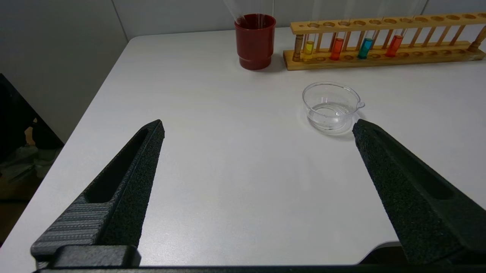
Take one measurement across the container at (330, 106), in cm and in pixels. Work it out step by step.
Physical size ≈ 10.0 cm
Edges: (302, 99), (360, 117)
Size in pixels = sqrt((360 - 302)^2 + (117 - 99)^2) = 61 px
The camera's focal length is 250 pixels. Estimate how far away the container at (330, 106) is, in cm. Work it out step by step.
Depth = focal length * physical size / size in pixels = 250 * 10.0 / 61 = 41.0 cm
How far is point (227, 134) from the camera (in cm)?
39.2
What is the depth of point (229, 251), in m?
0.268
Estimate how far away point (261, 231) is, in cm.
28.2
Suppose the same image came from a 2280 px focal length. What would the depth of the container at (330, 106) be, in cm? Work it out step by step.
Depth = focal length * physical size / size in pixels = 2280 * 10.0 / 61 = 373.8 cm
